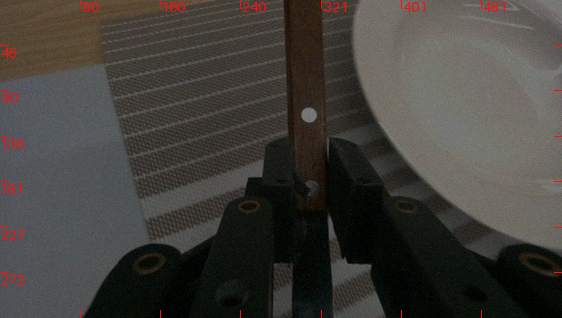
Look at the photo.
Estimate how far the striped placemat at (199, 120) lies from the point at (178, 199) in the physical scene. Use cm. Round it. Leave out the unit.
5
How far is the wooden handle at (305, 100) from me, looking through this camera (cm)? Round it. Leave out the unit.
10
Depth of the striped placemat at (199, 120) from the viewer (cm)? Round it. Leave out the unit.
17
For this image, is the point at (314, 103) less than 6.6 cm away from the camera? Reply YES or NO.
NO
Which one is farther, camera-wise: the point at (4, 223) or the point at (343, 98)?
point at (343, 98)
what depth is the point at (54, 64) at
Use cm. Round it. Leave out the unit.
19
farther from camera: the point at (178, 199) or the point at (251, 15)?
point at (251, 15)
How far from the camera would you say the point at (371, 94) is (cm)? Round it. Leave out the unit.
16
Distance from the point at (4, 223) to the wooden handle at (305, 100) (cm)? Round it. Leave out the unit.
16
